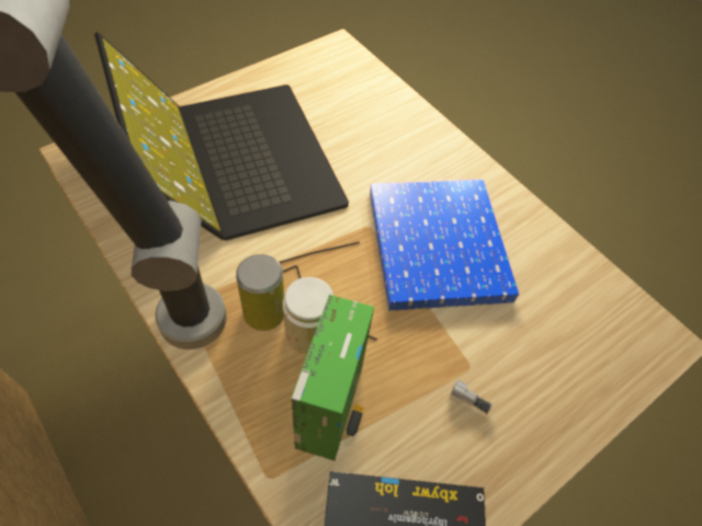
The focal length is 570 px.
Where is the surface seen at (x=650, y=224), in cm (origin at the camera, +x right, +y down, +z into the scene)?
(108.8, -14.1, 206.9)

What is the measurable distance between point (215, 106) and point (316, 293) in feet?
1.778

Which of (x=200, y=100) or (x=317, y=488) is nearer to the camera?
(x=317, y=488)

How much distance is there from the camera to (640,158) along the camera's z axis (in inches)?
88.84

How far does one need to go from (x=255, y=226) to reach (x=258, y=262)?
0.612ft

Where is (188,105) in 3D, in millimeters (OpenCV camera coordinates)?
(-325, -314, 1138)

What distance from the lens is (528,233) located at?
1.027 metres

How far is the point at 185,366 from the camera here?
0.845 m

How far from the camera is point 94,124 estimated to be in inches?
20.70

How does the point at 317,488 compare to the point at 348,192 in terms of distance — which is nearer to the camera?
the point at 317,488

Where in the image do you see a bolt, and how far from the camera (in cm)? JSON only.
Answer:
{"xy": [468, 397], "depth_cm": 82.1}

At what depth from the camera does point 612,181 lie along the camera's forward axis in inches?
85.70

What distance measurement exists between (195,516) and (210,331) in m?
0.819

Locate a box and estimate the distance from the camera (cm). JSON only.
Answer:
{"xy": [330, 377], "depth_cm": 64.2}

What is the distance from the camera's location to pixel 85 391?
1.593 metres

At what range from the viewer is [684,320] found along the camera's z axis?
6.068 feet

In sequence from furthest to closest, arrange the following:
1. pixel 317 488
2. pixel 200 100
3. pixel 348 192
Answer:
pixel 200 100
pixel 348 192
pixel 317 488

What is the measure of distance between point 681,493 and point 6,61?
70.08 inches

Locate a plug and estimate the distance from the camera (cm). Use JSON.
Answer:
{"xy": [354, 420], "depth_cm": 80.6}

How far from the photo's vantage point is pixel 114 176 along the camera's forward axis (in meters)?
0.573
